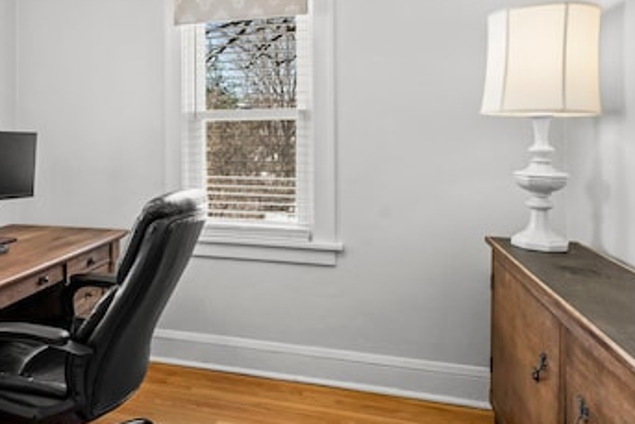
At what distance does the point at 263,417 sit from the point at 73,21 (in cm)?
237

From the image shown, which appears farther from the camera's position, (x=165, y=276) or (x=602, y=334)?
(x=165, y=276)

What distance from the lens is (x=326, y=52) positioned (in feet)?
8.95

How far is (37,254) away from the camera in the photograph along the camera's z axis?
2155mm

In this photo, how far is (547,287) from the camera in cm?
173

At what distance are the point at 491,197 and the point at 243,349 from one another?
4.89 feet

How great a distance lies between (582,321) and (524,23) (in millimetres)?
1093

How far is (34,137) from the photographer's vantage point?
8.18ft

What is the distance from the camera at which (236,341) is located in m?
3.01

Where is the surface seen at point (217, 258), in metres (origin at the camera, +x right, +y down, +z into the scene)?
(-0.56, 0.25, 2.98)

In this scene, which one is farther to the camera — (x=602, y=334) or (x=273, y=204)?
(x=273, y=204)

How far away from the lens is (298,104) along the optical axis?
9.25 ft

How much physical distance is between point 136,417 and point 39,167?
1557 millimetres

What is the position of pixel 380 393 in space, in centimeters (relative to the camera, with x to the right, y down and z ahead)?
(28, 88, 290)

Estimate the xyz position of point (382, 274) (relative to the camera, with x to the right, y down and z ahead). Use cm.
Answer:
(30, 30, 286)

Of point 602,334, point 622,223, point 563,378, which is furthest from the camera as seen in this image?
point 622,223

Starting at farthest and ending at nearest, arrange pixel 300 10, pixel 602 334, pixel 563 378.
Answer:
pixel 300 10 > pixel 563 378 > pixel 602 334

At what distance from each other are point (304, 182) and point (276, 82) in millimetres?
555

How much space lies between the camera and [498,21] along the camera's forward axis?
2.08m

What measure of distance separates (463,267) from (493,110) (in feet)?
3.07

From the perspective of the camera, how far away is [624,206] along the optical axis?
2.09 metres

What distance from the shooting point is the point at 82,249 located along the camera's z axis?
7.50ft
